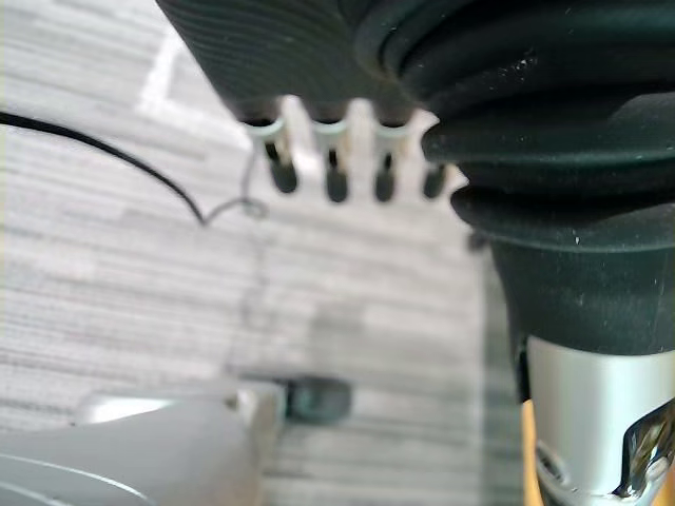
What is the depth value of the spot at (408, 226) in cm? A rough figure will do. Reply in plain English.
From the lens, the spot at (408, 226) is about 64 cm away.

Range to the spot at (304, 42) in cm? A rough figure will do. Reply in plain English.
The camera is separated from the spot at (304, 42) by 8 cm.

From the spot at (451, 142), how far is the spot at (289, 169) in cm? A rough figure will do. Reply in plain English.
The direct distance between the spot at (451, 142) and the spot at (289, 169) works out to 11 cm.

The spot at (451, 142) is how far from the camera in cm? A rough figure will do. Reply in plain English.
The distance between the lens and the spot at (451, 142) is 7 cm.

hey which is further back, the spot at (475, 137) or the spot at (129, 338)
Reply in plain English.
Of the spot at (475, 137) and the spot at (129, 338), the camera is farther from the spot at (129, 338).

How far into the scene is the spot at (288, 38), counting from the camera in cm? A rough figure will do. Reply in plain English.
The camera's distance to the spot at (288, 38) comes out to 7 cm.

